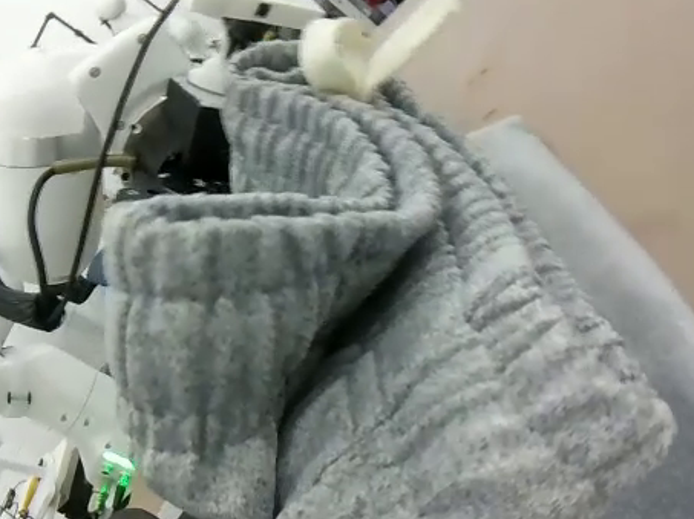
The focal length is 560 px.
Is it the case that the spot at (461, 22) is closer to the camera than the spot at (6, 489)? Reply YES or NO. YES
From the camera's point of view, is the spot at (685, 14) more than 0.1 meters away? Reply YES or NO. YES
Given the spot at (685, 101) and the spot at (22, 11), return the one closer to the camera. spot at (685, 101)
Range to the spot at (651, 77)? Give it in meters. Just the number. 0.243
Distance of the spot at (6, 489) relative to the spot at (685, 101)? Give it in meters. Just the number. 1.217
